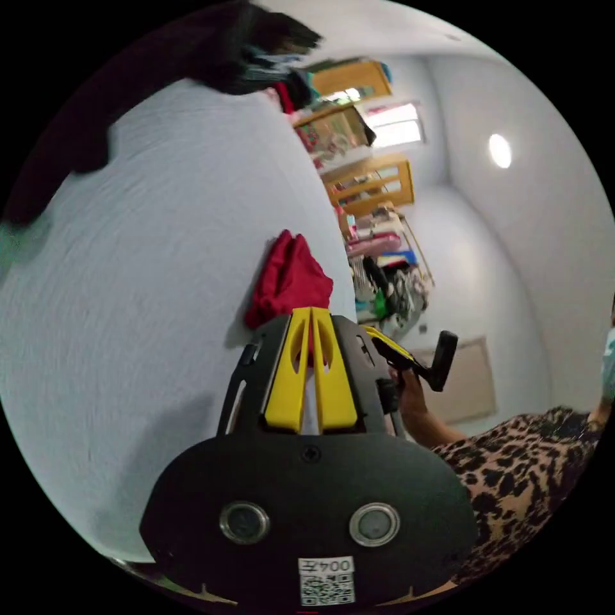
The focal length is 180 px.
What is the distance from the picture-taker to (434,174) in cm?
262.8

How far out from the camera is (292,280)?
27.9 cm

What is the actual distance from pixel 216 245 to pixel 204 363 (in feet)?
0.407

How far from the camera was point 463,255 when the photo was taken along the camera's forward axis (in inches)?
85.22

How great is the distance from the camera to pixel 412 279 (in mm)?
1999

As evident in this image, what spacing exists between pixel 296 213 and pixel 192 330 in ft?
1.220

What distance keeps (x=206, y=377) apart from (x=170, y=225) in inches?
5.52

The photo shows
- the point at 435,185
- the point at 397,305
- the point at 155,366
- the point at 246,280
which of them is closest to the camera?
the point at 155,366

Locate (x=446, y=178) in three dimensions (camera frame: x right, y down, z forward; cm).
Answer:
(305.5, -301.3, 261.9)

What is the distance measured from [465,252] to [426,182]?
2016mm

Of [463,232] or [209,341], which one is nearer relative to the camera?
[209,341]

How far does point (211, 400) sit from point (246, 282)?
0.453ft

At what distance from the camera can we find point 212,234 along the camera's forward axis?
0.554ft

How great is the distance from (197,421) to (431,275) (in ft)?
9.704

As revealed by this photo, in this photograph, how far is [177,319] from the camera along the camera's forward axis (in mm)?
124

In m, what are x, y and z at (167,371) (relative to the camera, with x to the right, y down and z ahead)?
(-0.108, 0.044, 0.108)

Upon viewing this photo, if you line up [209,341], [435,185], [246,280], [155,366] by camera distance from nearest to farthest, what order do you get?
[155,366] → [209,341] → [246,280] → [435,185]

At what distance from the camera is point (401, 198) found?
285.2cm

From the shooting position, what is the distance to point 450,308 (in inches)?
81.79

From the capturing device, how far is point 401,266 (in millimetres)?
2086

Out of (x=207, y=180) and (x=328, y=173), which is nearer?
(x=207, y=180)

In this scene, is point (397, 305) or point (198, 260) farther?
point (397, 305)

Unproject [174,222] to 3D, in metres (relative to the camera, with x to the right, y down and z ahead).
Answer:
(-0.124, -0.084, 0.126)
